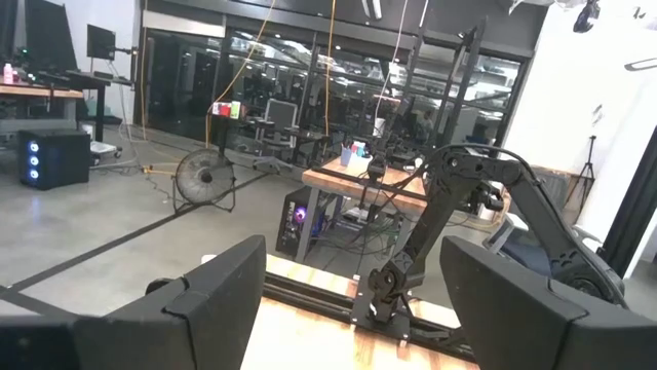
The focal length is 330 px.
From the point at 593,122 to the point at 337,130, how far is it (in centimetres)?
319.8

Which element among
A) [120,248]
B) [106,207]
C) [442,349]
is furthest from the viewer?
[106,207]

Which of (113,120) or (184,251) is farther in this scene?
(113,120)

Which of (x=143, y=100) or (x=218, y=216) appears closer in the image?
(x=218, y=216)

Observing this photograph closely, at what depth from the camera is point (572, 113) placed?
408.6cm

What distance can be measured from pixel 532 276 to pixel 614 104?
5102 millimetres

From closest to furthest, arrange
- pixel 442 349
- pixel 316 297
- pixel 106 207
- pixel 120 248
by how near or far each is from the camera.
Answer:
pixel 442 349
pixel 316 297
pixel 120 248
pixel 106 207

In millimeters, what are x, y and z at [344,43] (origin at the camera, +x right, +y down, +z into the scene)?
(195, -2024, 4645)

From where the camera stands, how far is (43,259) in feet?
6.671

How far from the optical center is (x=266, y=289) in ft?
2.467

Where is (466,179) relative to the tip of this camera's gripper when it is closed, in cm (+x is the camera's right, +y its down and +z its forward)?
(22.0, -3.4, 45.2)

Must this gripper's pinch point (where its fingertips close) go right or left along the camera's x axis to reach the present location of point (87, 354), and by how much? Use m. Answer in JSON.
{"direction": "left", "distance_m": 0.037}

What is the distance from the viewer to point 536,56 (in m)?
4.257

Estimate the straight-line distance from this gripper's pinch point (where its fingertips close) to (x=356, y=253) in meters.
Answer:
2.615

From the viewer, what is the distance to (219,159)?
10.872ft

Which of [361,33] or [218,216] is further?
[361,33]

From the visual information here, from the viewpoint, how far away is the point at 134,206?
9.927 feet

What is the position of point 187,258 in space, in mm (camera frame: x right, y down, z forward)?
(-1035, 507, 2394)

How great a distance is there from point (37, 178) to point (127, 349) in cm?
379.8

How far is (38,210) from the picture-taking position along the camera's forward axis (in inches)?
101.99

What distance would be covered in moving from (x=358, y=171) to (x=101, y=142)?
3418mm

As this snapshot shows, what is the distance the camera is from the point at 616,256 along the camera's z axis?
579 millimetres

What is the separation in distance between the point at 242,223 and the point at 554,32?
4.428 metres

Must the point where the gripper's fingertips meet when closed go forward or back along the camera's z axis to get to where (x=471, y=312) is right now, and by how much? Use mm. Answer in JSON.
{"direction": "back", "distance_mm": 20}

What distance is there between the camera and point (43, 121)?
3036 mm

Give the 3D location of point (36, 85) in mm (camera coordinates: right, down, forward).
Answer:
(-2584, -899, 2888)

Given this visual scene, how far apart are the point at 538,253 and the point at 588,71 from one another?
2932mm
